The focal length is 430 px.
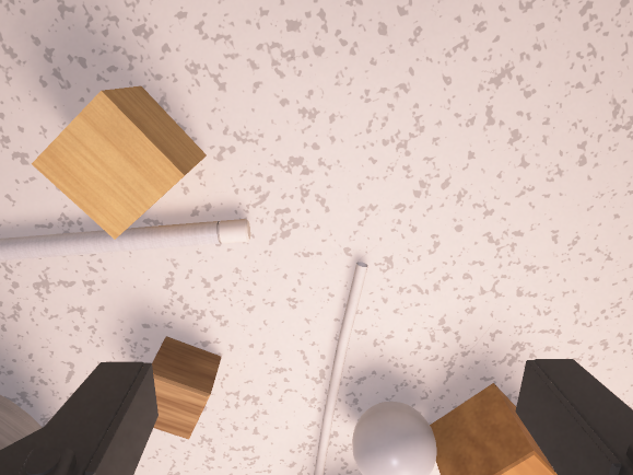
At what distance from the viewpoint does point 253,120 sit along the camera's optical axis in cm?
18.3

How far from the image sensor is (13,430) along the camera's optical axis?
0.190 meters

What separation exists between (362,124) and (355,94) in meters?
0.012

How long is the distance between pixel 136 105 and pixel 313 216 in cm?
8.6

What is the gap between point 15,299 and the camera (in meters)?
0.212

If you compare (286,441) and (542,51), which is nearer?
(542,51)

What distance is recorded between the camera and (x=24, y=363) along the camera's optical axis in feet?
0.741

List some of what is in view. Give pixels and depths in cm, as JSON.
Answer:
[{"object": "ball", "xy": [394, 447], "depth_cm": 20.5}, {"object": "pen", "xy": [107, 244], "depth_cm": 19.1}, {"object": "block", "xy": [118, 158], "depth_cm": 15.0}, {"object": "cube", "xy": [183, 385], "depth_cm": 19.7}]

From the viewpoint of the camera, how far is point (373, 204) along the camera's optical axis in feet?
0.650

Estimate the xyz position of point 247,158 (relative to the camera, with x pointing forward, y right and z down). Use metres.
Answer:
(0.189, -0.030, -0.035)

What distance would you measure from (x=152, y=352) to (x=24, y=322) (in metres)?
0.065

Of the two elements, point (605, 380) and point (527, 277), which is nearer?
point (527, 277)

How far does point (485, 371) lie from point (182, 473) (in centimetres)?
18.6

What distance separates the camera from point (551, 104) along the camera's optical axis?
18.4 cm

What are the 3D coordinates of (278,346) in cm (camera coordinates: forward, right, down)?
(22.6, -2.0, 5.7)

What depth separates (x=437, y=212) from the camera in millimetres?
200

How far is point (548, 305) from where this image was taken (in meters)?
0.220
